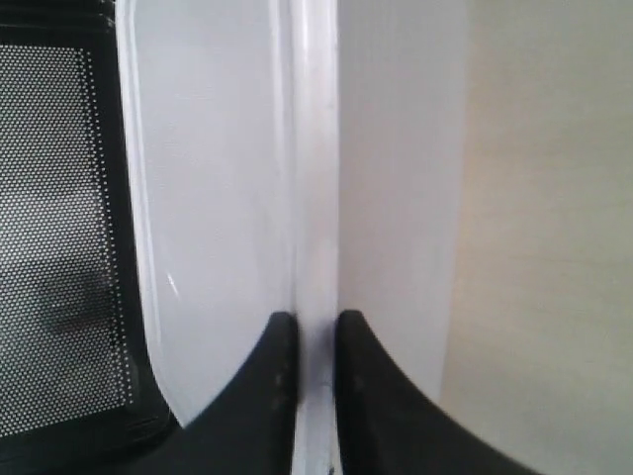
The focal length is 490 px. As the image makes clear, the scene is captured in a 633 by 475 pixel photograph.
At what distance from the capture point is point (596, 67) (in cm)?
11.1

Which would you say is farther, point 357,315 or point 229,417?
point 357,315

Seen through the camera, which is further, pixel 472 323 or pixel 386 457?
pixel 472 323

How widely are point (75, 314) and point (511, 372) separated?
232 mm

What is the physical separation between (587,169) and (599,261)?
2.2 centimetres

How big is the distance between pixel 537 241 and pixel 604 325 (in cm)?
2.6

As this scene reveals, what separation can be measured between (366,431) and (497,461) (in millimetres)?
18

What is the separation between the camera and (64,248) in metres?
0.27

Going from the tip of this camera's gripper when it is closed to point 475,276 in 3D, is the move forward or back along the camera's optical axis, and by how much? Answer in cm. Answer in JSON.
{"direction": "forward", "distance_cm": 2.9}

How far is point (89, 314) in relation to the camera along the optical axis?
10.91 inches

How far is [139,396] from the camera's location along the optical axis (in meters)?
0.28

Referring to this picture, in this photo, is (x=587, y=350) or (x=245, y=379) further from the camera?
(x=587, y=350)

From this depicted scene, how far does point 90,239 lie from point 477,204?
22.2 centimetres

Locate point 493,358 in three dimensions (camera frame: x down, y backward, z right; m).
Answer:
(0.043, -0.149, 0.054)

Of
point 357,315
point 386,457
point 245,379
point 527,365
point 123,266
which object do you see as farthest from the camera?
point 123,266

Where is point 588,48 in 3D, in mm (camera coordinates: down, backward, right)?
(-38, -112, 63)

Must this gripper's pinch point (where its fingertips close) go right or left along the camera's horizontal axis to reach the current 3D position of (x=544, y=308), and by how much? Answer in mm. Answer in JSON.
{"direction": "right", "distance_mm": 62}

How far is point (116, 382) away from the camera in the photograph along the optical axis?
28.0cm

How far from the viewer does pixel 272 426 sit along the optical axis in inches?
2.80

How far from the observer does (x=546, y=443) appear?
13.4cm

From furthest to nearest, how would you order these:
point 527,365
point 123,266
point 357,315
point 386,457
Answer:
1. point 123,266
2. point 527,365
3. point 357,315
4. point 386,457

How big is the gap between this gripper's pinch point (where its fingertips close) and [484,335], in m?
0.06

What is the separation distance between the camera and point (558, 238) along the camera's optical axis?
0.12 meters

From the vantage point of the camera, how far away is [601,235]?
114 mm

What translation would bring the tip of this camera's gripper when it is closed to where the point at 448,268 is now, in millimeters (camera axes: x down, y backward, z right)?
(-16, -32, 42)

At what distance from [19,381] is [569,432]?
0.26m

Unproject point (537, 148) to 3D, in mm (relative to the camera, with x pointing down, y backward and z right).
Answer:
(-18, -128, 58)
